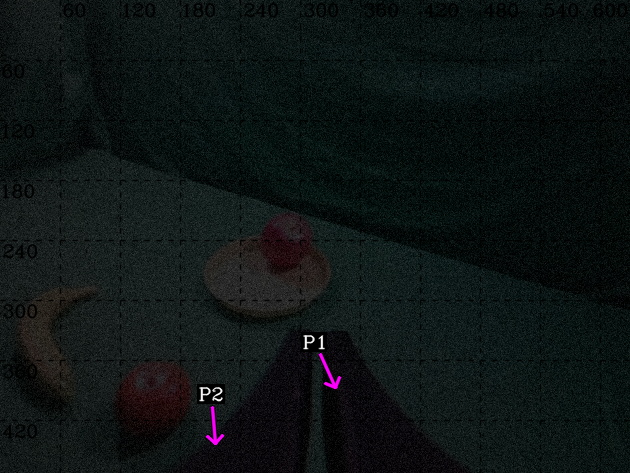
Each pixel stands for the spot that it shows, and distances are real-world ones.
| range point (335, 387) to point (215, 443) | 0.026 m |
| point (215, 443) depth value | 0.072 m |
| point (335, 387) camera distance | 0.090 m |
